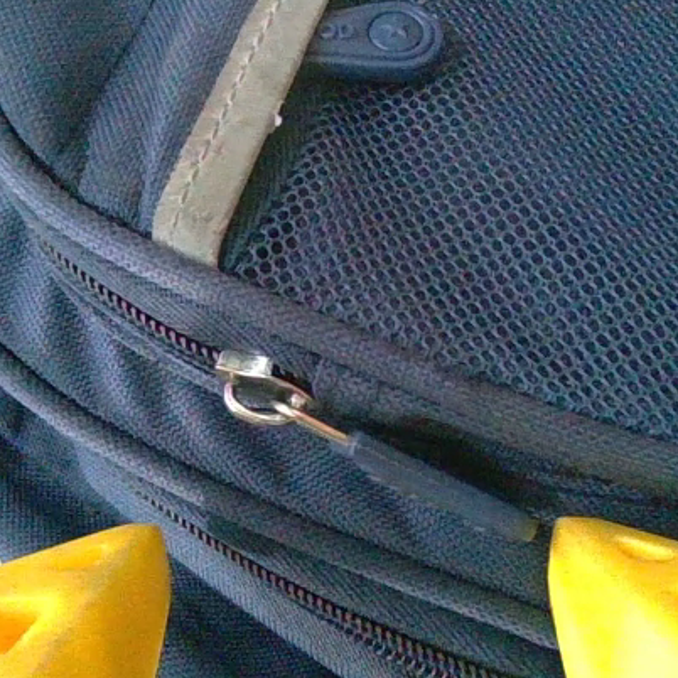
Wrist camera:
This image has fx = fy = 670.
Distance between end-effector fingertips and the bag located at 545,277? Answer in a sentence.
Answer:
The gap from the gripper tips to the bag located at 545,277 is around 4.7 cm.
Along the approach vector, what's the offset from the TCP to the zipper located at 263,395? Answer in a sentence.
Answer:
The forward distance from the fingertips along the gripper's axis to the zipper located at 263,395 is 0.8 cm.
For alignment with the zipper located at 263,395, how should the TCP move across and up or down in its own frame? Answer in a sentence.
Answer:
Relative to where the gripper currently aims, the zipper located at 263,395 lies 1.3 cm left and 2.1 cm up.
